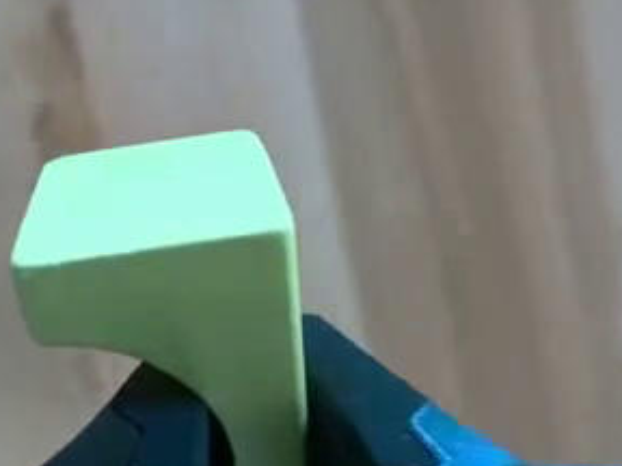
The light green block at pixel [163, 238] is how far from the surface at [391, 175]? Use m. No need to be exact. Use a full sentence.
The vector from the surface at [391, 175] to the light green block at pixel [163, 238] has a length of 0.08 m.
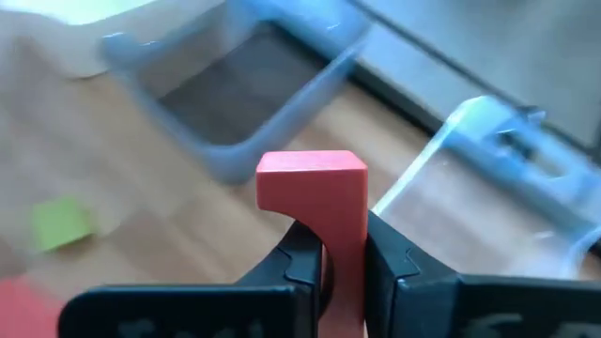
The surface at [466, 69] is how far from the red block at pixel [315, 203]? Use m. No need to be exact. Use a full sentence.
The vector from the red block at pixel [315, 203] to the surface at [466, 69] has a length of 0.40 m.
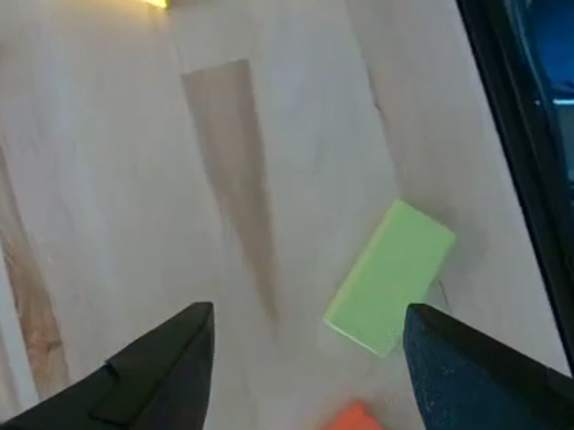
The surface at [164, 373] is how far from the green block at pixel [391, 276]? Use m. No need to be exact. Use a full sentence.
The vector from the green block at pixel [391, 276] to the surface at [164, 373] has a length of 0.15 m.
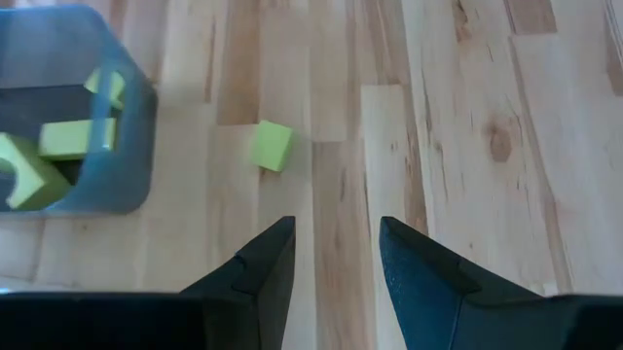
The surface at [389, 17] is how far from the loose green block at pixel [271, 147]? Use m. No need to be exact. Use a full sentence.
The vector from the loose green block at pixel [271, 147] to the surface at [389, 17] has a length of 0.17 m.
